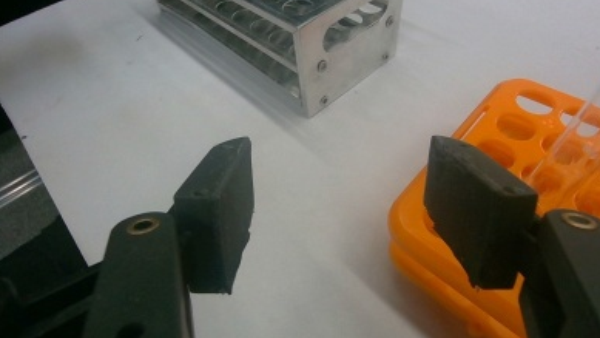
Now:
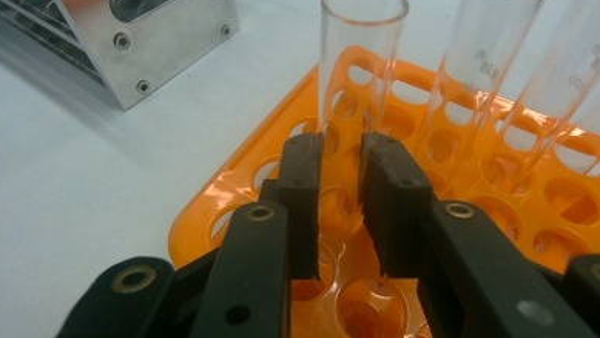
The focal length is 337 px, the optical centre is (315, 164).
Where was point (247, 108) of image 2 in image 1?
[407, 123]
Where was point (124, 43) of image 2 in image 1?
[323, 68]
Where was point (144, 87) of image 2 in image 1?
[325, 100]
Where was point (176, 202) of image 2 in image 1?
[356, 194]
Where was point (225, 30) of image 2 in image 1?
[386, 56]
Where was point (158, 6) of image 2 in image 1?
[348, 39]
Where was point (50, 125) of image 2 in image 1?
[256, 125]
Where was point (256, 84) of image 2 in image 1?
[413, 103]
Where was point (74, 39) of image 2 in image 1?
[293, 64]
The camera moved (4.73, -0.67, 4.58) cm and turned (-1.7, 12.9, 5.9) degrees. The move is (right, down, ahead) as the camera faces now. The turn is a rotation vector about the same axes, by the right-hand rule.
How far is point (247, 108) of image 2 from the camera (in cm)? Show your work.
Same point in image 1: (407, 123)
Lens distortion: small
Corrected for the turn = (407, 123) rotated by (1.7, -12.9, -5.9) degrees = (324, 109)
Parallax in x = 324 - 247 = 77 px
Pixels from centre = 324 - 315 = 9 px
Depth = (focal length · move right - pixels from centre · move ahead) / parallax = (337 · 4.73 - 9 · 4.58) / 77 = (1594.01 - 41.22) / 77 = 1552.79 / 77 = 20.2 cm
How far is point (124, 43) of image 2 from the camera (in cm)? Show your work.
Same point in image 1: (323, 68)
Lens distortion: small
Corrected for the turn = (323, 68) rotated by (1.7, -12.9, -5.9) degrees = (235, 58)
Parallax in x = 235 - 124 = 111 px
Pixels from centre = 235 - 315 = -80 px
Depth = (focal length · move right - pixels from centre · move ahead) / parallax = (337 · 4.73 - (-80) · 4.58) / 111 = (1594.01 - (-366.4)) / 111 = 1960.41 / 111 = 17.7 cm
